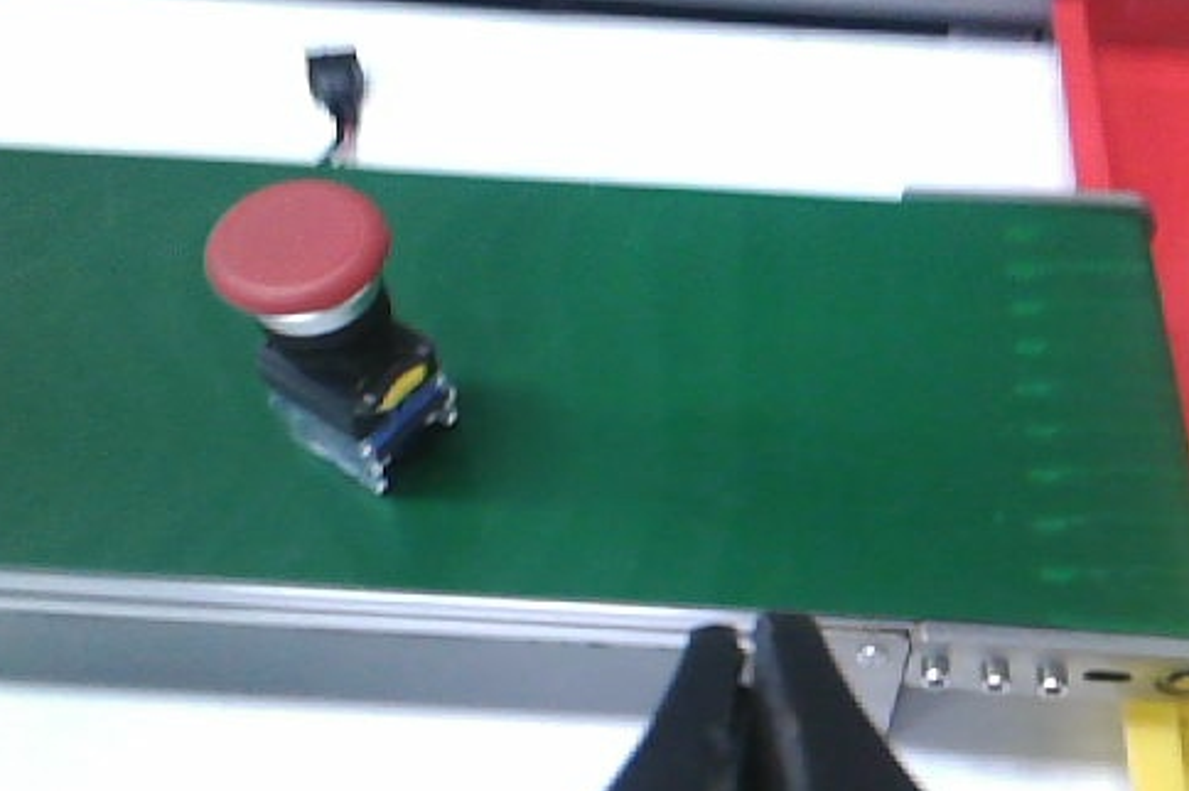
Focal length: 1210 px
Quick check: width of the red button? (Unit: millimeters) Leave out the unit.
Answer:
38
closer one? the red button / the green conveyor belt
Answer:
red button
